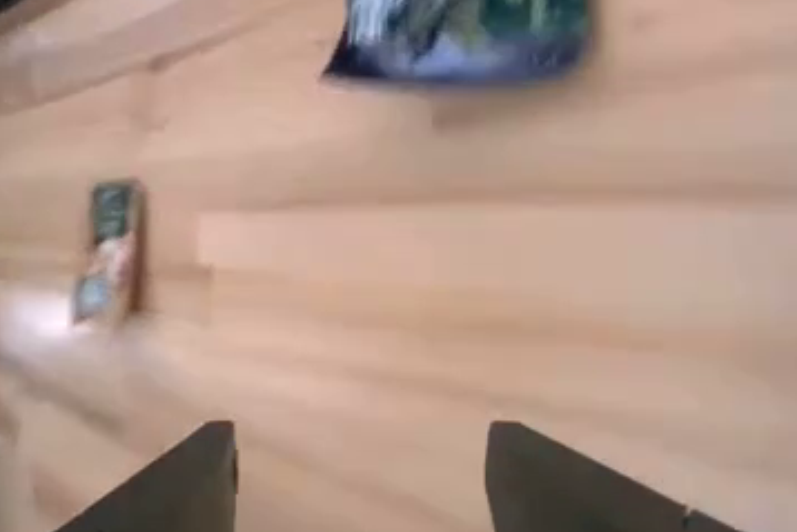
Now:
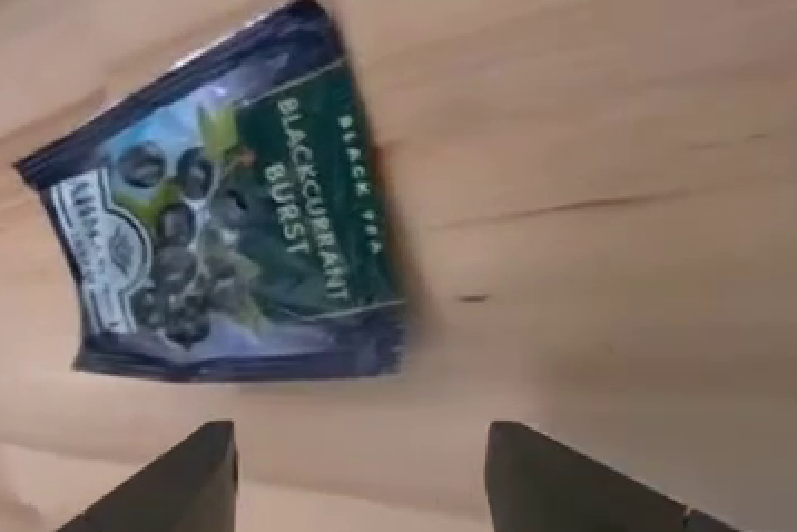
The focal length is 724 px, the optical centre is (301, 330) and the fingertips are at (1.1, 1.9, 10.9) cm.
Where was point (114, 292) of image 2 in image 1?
[374, 9]
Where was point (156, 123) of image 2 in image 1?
out of view
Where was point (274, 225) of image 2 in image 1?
out of view
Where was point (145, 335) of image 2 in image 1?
[386, 44]
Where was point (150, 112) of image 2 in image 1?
out of view
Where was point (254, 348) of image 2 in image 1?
[463, 63]
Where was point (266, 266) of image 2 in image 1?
[490, 0]
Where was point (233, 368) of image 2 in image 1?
[443, 76]
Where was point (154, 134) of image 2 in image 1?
out of view
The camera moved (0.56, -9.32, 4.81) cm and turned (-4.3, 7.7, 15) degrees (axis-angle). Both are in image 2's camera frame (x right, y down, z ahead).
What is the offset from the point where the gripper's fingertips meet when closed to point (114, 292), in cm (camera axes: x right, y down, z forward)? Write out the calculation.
In image 1: (374, 9)
Lens distortion: small
Without the rotation = (374, 9) rotated by (4.3, -7.7, -15) degrees = (182, -55)
Disparity in y = -55 - 292 = -347 px
Pixels from centre = -55 - 330 = -385 px
Depth = (focal length × move down - pixels from centre × move ahead) / disparity = (724 × (-9.32) - (-385) × 4.81) / (-347) = (-6747.68 - (-1851.85)) / (-347) = -4895.83 / (-347) = 14.1 cm
Right of the camera = (x - centre x) × depth / focal length = (114 - 301) × 14.1 / 724 = -3.6 cm
Down from the camera = (y - centre y) × depth / focal length = (292 - 330) × 14.1 / 724 = -0.7 cm
From the fingertips = (right, down, depth) - fingertips = (-3.6, -0.7, 14.1) - (1.1, 1.9, 10.9) = (-4.7, -2.6, 3.2) cm
Between the fingers? no
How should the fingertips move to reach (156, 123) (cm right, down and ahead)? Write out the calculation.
In image 1: out of view, so can't triangulate
Depth ≈ 14.0 cm
Right of the camera = (x - centre x) × depth / focal length = (156 - 301) × 14.0 / 724 = -2.8 cm
Down from the camera = (y - centre y) × depth / focal length = (123 - 330) × 14.0 / 724 = -4.0 cm
From the fingertips = (right, down, depth) - fingertips = (-2.8, -4.0, 14.0) - (1.1, 1.9, 10.9) = (-3.9, -5.9, 3.1) cm
Between the fingers? no
